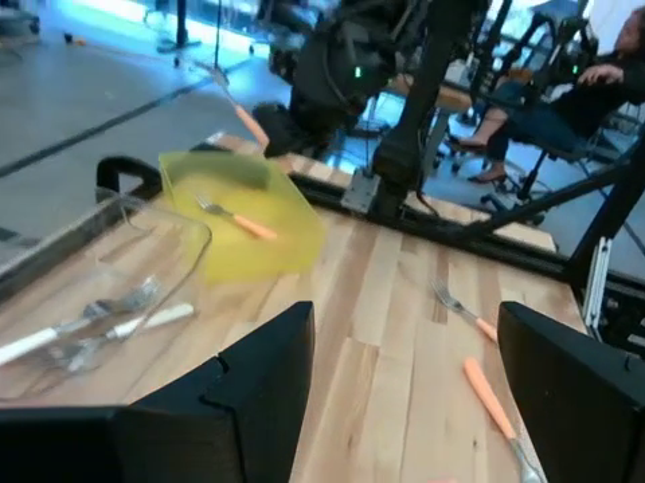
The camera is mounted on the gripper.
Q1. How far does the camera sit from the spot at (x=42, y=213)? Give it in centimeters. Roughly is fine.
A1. ~199 cm

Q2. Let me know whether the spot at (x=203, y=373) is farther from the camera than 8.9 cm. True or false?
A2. false

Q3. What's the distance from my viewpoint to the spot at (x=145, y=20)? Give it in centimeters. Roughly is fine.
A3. ~468 cm

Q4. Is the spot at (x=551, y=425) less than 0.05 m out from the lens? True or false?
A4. false

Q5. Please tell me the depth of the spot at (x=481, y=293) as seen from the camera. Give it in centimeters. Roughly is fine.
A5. ~68 cm

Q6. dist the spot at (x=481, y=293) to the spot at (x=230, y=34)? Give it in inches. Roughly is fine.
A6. ~184 in

